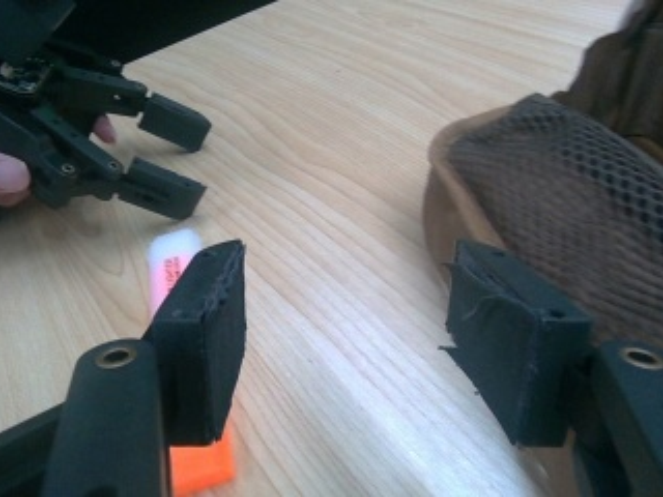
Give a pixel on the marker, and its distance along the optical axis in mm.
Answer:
[173,257], 206 mm

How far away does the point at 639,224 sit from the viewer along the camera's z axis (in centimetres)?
13.5

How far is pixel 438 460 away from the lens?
0.488 ft

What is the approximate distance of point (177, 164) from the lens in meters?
0.29

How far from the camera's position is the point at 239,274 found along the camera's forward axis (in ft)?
0.31

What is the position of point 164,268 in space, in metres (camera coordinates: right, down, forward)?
(-0.076, 0.009, 0.202)

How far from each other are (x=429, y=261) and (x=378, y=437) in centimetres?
8.3

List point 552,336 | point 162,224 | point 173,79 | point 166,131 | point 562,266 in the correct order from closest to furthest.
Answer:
1. point 552,336
2. point 562,266
3. point 162,224
4. point 166,131
5. point 173,79

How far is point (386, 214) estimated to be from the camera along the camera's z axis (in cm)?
23.1

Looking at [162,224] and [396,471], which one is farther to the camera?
[162,224]

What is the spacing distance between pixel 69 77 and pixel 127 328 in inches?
5.58

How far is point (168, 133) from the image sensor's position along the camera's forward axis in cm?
28.1

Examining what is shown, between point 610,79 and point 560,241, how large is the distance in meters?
0.10

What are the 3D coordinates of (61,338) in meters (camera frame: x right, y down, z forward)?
(-0.125, 0.042, 0.201)

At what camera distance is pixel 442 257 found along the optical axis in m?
0.19

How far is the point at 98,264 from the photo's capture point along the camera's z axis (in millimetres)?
232

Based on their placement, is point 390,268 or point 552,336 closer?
point 552,336

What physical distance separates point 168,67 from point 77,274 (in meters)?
0.25
